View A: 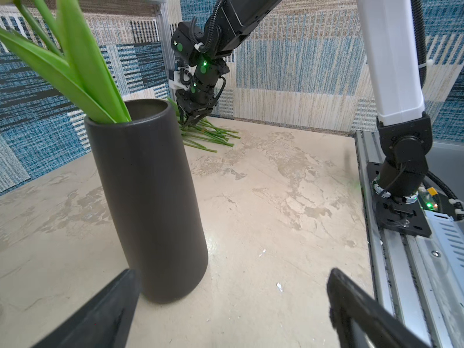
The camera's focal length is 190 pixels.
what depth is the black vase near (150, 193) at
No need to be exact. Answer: 0.17 m.
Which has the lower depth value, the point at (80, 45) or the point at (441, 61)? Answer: The point at (80, 45).
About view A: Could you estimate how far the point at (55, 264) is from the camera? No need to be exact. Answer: 0.29 m.
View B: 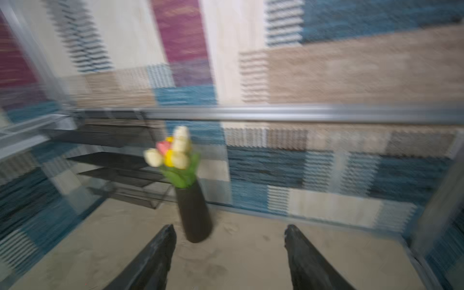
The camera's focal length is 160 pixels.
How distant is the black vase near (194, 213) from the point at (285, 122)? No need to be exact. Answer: 0.36 m.
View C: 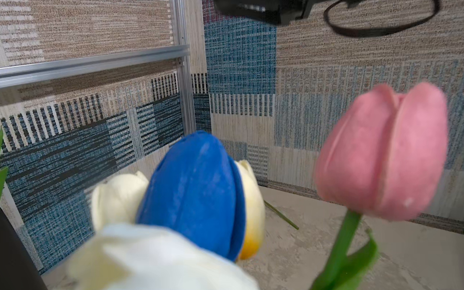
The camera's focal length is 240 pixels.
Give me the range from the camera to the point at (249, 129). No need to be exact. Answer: 0.79 m.
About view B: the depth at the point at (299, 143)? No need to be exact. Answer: 0.47 m.
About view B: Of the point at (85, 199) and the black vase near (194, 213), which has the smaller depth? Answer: The black vase near (194, 213).
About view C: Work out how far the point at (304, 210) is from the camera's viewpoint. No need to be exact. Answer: 0.65 m.
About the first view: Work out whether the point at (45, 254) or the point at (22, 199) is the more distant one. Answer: The point at (22, 199).
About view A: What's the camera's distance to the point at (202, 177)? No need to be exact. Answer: 0.46 m.
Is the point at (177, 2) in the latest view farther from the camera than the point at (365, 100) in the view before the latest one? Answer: Yes.
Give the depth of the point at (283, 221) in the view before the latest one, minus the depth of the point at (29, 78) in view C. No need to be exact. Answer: 0.19 m.
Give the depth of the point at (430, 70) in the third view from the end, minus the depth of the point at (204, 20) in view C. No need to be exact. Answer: -0.23 m.
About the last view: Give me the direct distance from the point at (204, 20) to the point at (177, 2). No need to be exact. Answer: 0.10 m.
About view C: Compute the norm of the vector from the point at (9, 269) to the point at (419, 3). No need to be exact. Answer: 0.81 m.
